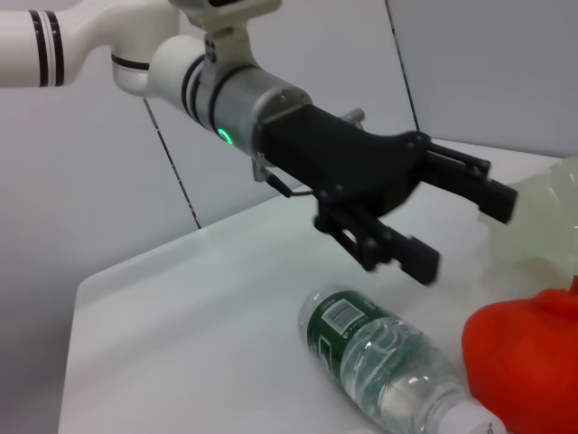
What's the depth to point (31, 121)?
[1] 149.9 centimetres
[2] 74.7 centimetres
2

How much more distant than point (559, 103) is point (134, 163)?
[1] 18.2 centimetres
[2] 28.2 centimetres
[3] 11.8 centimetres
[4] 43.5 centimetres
1

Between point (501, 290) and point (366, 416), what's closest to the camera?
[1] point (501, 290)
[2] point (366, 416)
2

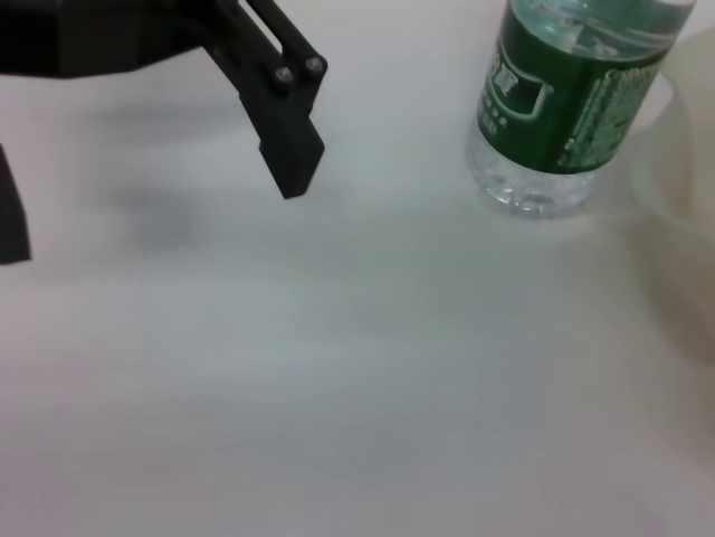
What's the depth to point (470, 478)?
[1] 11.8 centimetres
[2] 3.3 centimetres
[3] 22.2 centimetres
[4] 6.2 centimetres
3

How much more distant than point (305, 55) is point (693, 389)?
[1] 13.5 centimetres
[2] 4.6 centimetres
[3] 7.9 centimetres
2

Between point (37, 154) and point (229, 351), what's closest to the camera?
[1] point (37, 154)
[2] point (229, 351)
2

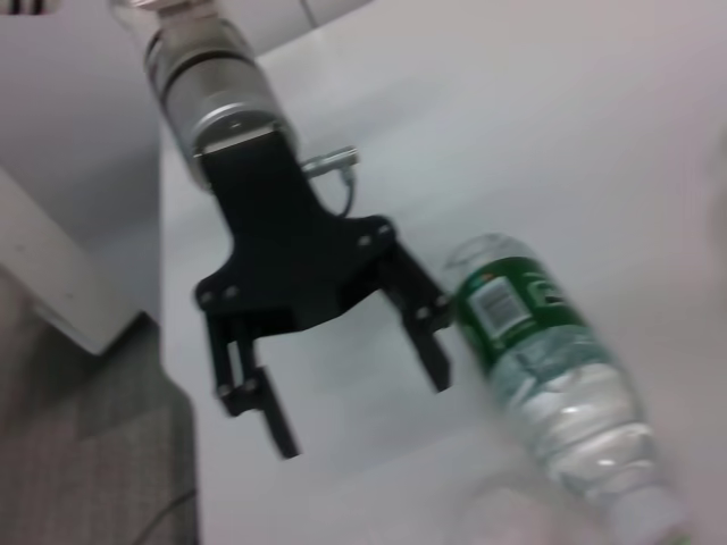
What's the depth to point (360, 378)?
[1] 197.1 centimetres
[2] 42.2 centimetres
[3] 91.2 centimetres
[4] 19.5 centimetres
2

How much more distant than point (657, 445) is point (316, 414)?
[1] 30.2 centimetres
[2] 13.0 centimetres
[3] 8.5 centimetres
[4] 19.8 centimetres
3

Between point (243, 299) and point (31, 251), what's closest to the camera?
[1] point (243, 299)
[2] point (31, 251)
1

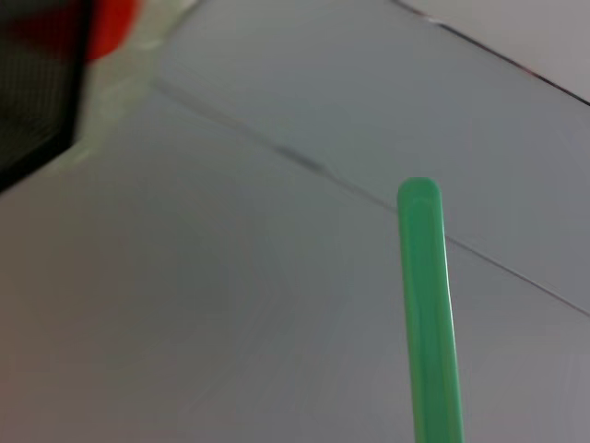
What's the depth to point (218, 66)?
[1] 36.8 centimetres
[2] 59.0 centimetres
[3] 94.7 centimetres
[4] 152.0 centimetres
2

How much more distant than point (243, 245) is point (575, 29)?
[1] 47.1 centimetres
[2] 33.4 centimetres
2

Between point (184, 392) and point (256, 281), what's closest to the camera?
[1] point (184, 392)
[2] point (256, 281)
1

